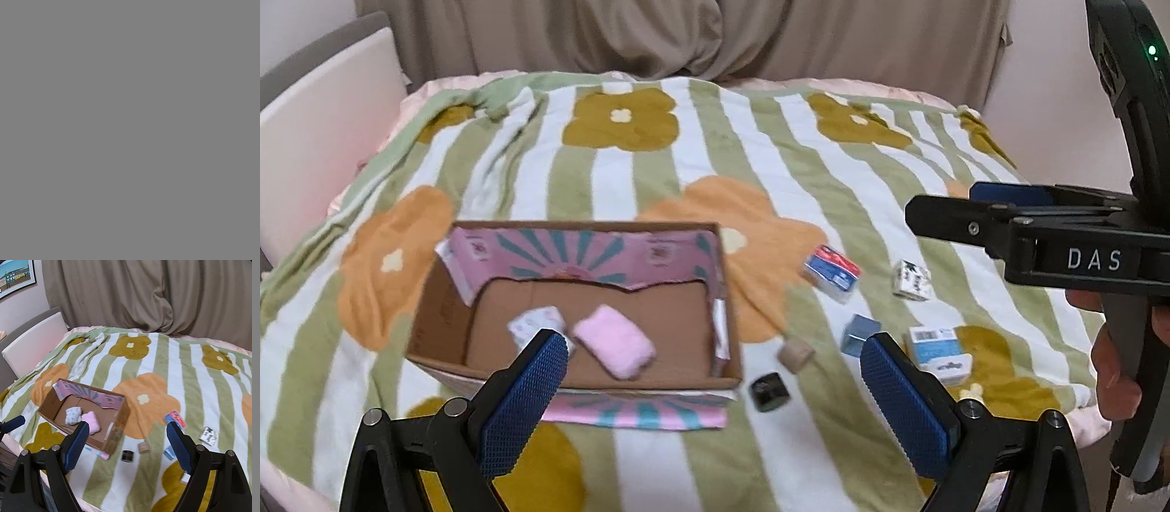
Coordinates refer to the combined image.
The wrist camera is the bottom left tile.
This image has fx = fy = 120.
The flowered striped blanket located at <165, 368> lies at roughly 0.536 m from the camera.
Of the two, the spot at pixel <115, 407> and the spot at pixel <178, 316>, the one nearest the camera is the spot at pixel <115, 407>.
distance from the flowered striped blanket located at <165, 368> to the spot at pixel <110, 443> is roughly 0.413 m
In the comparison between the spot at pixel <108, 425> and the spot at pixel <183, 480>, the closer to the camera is the spot at pixel <183, 480>.
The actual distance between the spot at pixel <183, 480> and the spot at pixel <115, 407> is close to 0.319 m.
